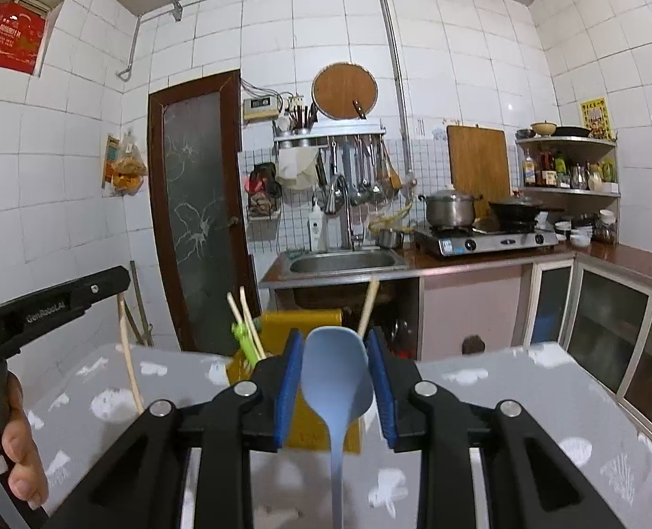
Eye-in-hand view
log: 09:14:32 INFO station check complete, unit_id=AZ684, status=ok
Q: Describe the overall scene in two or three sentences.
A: A kitchen with white tiled walls has a sink, a stove with cookware on it, and utensils hanging on a rack. In the foreground, a black gripper with blue pads is positioned around a light blue spoon, above a table with a patterned grey covering. A dark-framed door with a frosted panel stands to the left of the sink.
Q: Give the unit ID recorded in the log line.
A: AZ684
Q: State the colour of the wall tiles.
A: White
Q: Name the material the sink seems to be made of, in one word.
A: Metal
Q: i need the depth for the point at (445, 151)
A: Approximately 147 cm
